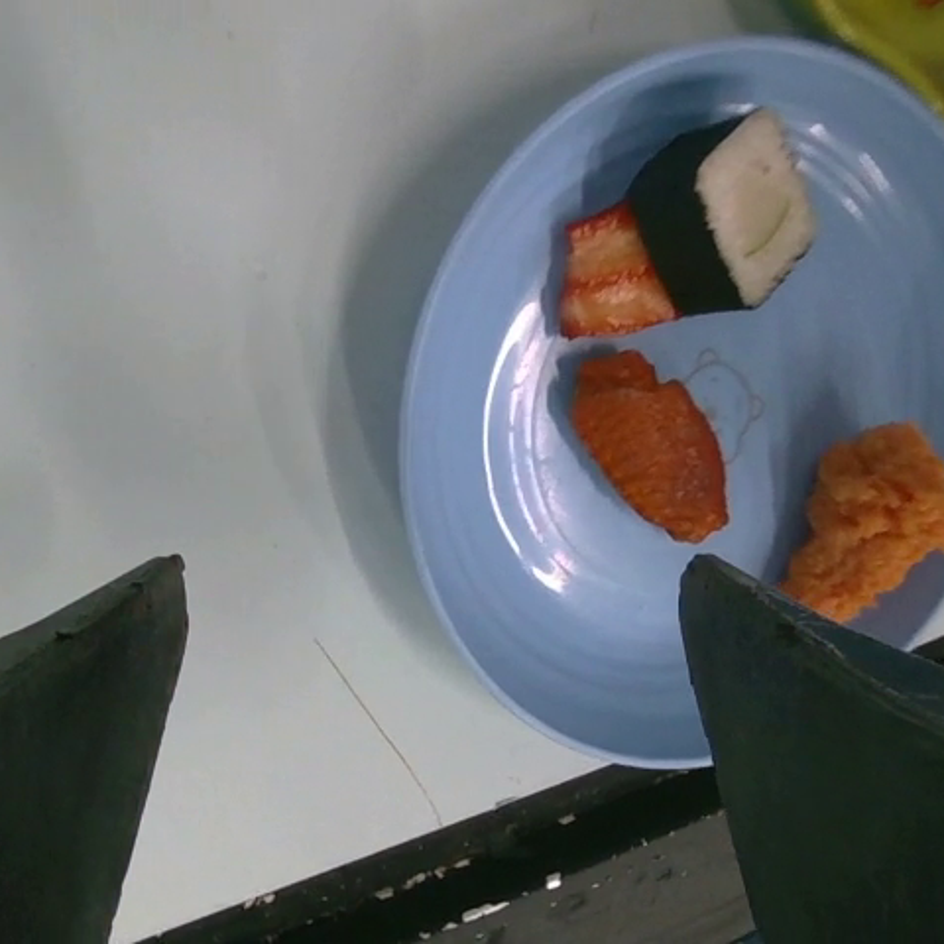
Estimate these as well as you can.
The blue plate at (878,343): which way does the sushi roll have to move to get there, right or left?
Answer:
Right.
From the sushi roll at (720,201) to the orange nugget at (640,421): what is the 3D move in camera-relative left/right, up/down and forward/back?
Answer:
Left by 1.4 cm; down by 5.2 cm; forward by 2.4 cm.
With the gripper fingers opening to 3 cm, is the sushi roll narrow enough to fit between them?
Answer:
No.
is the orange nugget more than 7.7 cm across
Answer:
No.
